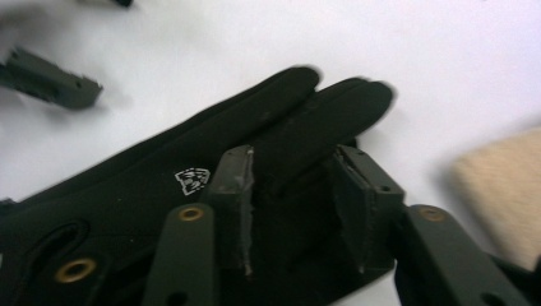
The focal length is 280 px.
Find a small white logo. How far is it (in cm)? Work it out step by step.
Pixel: (193, 179)
Opposite edges: (181, 184), (209, 170)
Size in the image = sqrt((209 - 181)^2 + (184 - 170)^2) = 31 px
Real size ≈ 1.4 cm
Distance from the camera = focal length * real size / size in the image = 280 * 1.4 / 31 = 12.6 cm
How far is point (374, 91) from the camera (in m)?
0.147
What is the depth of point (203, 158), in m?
0.134
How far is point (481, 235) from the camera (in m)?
0.127
